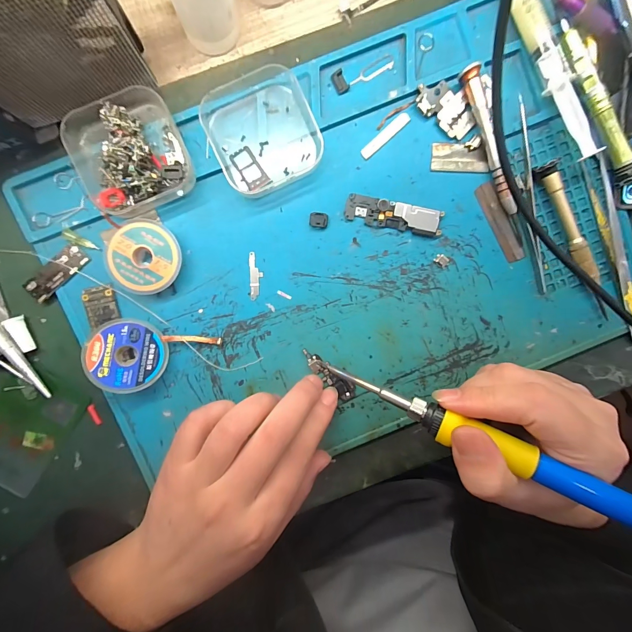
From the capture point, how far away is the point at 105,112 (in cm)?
18.0

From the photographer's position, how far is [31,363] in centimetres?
20.8

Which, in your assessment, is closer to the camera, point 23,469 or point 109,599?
point 109,599

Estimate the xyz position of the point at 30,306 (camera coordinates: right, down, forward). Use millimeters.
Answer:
(-190, -6, 210)

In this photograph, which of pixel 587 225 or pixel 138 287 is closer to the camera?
pixel 138 287

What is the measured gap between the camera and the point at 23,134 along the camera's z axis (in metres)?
0.19

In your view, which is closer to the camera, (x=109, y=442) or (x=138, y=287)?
(x=138, y=287)

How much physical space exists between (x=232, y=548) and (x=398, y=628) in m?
0.17

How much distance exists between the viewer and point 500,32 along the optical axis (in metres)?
0.14

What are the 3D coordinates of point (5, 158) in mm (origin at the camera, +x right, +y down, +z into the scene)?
(-194, -98, 196)

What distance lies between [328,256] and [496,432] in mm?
142

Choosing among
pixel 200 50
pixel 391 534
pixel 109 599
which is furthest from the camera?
pixel 391 534

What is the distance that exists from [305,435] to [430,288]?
129 millimetres

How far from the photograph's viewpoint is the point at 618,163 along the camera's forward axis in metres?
0.20

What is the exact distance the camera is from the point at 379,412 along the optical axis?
0.22 metres

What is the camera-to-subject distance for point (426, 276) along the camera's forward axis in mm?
219

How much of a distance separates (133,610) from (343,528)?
24.0 centimetres

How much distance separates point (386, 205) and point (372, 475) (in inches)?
7.49

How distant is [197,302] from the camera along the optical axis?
213 millimetres

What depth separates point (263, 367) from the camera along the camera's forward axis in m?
0.22

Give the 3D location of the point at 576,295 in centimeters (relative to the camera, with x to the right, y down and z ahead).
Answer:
(18.4, -1.4, 22.3)

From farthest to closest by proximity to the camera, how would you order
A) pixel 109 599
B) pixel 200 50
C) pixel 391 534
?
pixel 391 534
pixel 200 50
pixel 109 599

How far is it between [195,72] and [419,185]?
0.16 meters
